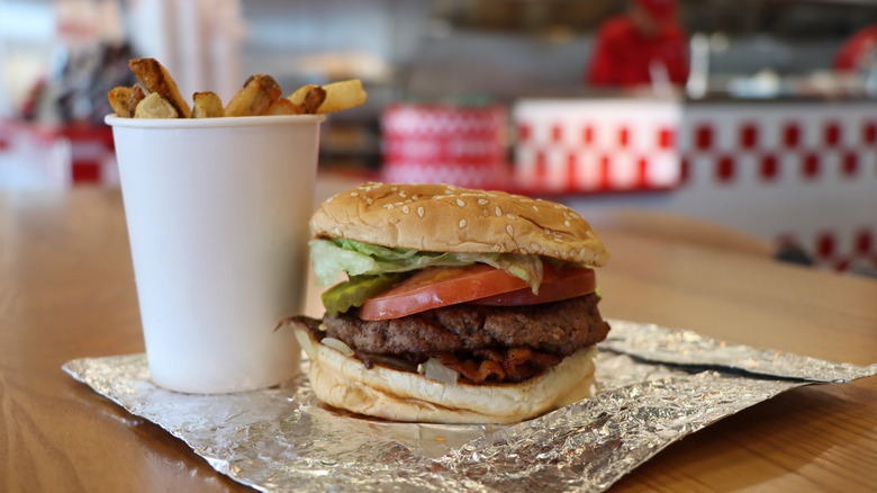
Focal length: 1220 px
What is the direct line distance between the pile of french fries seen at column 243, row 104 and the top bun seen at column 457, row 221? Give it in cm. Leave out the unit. 9.3
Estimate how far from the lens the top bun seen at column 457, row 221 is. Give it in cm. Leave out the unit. 45.7
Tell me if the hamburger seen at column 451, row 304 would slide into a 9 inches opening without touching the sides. yes
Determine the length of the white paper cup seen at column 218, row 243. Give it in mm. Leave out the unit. 106
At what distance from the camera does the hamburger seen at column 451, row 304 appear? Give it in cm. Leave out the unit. 47.0
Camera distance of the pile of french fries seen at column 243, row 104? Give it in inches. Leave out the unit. 18.4
